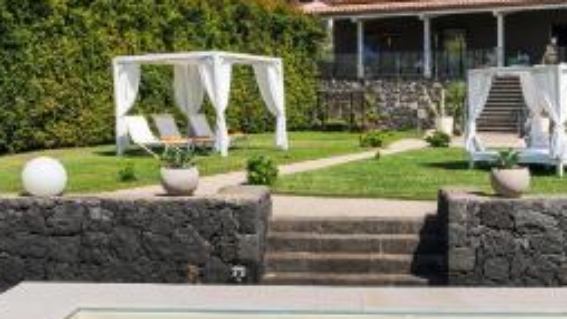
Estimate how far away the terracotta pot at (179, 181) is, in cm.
841.4
